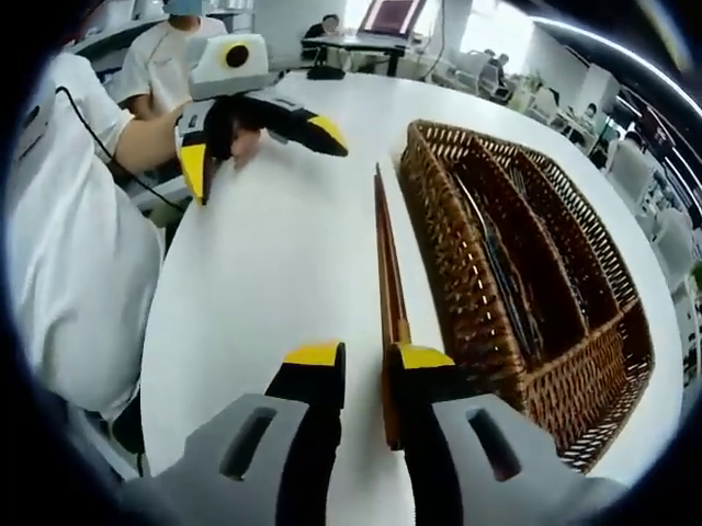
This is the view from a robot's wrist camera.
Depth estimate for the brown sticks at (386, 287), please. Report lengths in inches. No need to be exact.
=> approximately 7 in
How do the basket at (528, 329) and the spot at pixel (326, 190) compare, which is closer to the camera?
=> the basket at (528, 329)
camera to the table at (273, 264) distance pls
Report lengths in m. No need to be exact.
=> approximately 0.18 m
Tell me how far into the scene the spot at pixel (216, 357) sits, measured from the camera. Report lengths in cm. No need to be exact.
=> approximately 12 cm
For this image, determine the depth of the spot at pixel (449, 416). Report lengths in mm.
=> approximately 51 mm
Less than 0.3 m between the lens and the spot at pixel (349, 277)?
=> yes
